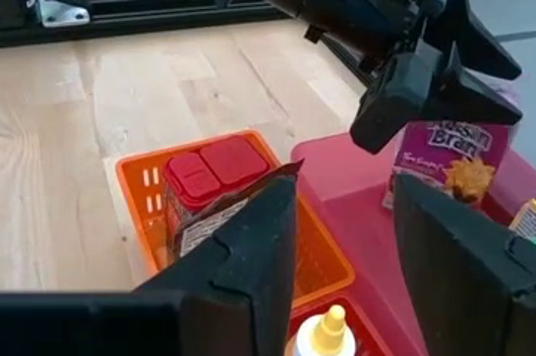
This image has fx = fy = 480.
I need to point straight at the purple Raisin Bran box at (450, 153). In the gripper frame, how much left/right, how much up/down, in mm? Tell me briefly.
It's 104 mm to the right and 98 mm down.
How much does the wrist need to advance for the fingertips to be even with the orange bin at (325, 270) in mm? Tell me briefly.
Around 159 mm to go.
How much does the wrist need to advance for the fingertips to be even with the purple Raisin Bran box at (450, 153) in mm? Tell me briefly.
Around 226 mm to go.
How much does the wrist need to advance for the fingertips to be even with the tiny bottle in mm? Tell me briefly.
Around 63 mm to go.
